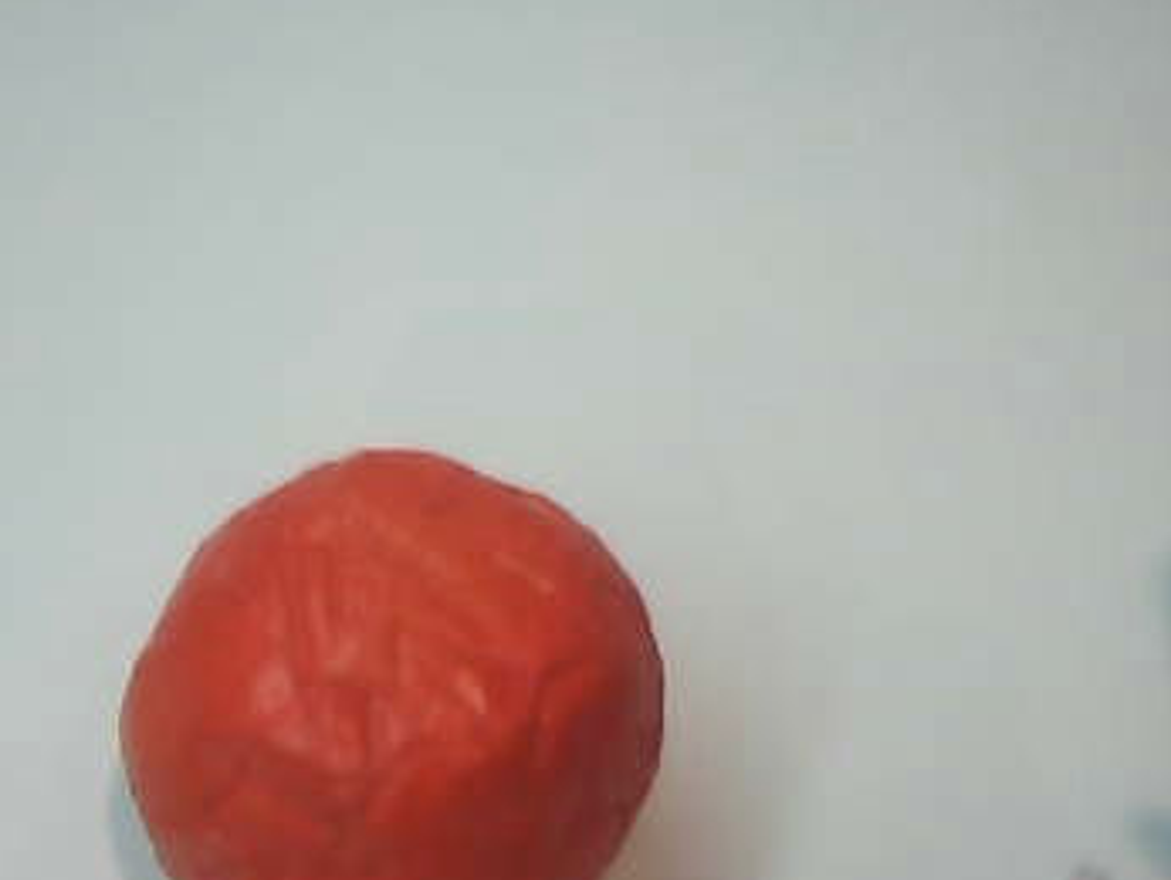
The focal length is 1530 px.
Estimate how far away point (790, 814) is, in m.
0.26
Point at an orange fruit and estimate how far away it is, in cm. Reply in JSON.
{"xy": [397, 695], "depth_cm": 18.2}
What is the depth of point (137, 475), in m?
0.28
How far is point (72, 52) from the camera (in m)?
0.37
